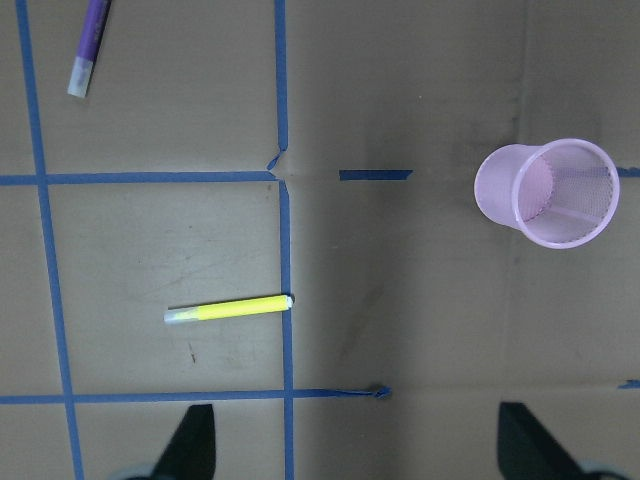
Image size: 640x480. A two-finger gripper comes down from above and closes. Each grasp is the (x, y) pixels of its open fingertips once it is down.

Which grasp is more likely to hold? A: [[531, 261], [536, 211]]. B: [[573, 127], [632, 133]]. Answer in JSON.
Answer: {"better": "A", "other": "slips"}

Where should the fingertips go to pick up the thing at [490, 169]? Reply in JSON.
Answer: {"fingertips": [[533, 208], [533, 261]]}

